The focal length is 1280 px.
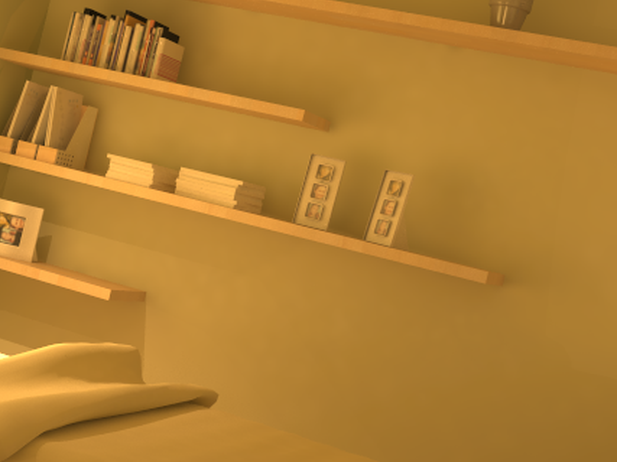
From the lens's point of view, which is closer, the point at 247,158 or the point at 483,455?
the point at 483,455

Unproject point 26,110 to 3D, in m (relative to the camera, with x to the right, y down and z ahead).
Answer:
(-1.12, -0.48, 5.01)

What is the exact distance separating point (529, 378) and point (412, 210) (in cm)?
72

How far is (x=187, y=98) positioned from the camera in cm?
478

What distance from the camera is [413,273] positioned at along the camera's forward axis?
4.67 metres

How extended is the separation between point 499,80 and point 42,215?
1.83 metres

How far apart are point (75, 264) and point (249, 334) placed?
2.61 ft

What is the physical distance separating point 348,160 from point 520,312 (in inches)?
32.6

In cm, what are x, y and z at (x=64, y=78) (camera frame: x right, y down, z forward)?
(-100, -63, 519)

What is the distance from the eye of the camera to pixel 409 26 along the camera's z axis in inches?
176

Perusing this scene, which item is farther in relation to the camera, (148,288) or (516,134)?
(148,288)

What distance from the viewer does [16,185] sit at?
5230 millimetres

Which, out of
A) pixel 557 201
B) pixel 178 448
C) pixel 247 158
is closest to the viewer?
pixel 178 448

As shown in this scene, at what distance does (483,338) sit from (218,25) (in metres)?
1.57

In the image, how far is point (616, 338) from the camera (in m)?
4.43

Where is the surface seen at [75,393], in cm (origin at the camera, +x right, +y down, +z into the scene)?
(-54, 38, 295)

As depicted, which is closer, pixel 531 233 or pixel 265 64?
pixel 531 233

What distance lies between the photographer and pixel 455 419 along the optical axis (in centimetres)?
459

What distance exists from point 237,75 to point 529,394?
5.27ft

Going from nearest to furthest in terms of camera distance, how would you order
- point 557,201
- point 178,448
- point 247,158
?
point 178,448 < point 557,201 < point 247,158

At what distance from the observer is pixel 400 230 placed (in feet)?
15.0

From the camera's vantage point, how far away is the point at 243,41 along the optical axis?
16.2 ft

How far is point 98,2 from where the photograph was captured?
16.9 ft
